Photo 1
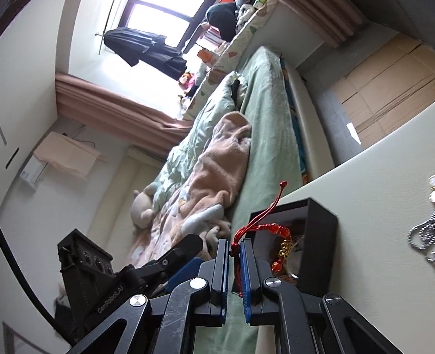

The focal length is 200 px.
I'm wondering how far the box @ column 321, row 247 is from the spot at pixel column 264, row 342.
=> ~154 mm.
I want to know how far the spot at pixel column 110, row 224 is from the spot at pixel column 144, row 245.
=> ~860 mm.
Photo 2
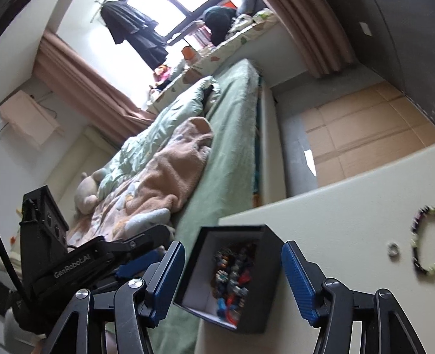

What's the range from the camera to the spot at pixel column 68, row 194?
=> ~1713 mm.
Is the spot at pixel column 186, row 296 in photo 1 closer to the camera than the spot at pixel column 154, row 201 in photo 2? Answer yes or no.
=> Yes.
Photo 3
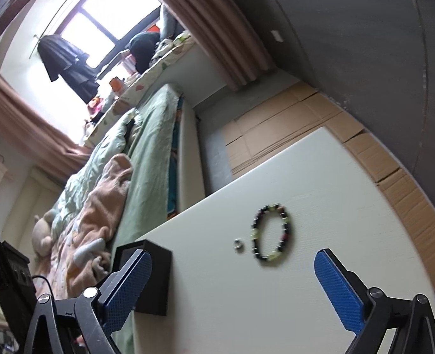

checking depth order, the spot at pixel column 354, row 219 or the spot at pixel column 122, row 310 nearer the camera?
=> The spot at pixel column 122, row 310.
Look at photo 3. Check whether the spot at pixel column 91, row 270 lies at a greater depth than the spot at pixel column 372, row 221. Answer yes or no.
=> Yes.
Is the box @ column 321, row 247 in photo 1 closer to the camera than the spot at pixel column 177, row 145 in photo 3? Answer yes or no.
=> Yes.
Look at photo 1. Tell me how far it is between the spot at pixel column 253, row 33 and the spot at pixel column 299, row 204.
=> ~1546 mm.
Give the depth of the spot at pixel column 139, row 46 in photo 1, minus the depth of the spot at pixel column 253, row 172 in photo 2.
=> 1064 mm.
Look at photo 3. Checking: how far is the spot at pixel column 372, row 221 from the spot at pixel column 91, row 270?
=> ~547 mm.
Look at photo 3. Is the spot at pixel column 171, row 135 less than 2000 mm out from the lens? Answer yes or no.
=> Yes.
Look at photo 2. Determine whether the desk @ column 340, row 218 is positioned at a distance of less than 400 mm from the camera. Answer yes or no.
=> Yes.
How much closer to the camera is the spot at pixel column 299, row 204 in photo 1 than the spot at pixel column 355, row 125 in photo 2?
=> 591 mm.
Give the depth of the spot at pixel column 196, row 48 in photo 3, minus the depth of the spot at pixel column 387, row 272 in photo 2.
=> 1214 mm.
